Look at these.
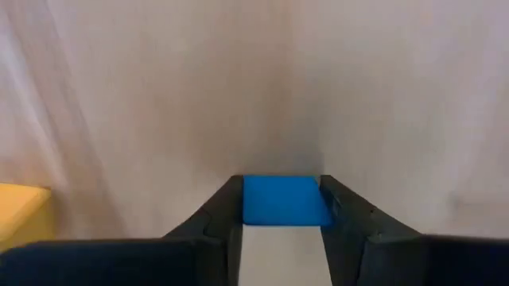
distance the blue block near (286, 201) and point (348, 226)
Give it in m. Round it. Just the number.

0.03

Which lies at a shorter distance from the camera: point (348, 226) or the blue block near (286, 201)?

point (348, 226)

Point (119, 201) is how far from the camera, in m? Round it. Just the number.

0.12

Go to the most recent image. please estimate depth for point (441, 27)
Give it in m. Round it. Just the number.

0.10

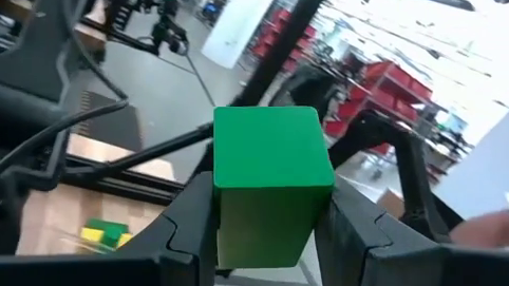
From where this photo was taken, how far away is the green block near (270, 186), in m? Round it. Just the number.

0.09

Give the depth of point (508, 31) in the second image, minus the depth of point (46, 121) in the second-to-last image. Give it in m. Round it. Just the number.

3.80

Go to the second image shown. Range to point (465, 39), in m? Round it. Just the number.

4.21

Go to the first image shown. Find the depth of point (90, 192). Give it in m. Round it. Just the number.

0.11

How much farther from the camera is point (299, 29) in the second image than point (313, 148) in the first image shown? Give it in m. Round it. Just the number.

0.50

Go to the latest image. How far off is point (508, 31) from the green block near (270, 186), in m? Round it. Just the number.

4.87

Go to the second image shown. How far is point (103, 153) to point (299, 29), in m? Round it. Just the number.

0.51

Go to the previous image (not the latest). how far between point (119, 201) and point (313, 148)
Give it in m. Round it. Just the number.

0.09

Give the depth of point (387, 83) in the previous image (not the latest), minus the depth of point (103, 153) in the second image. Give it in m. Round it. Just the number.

-0.66

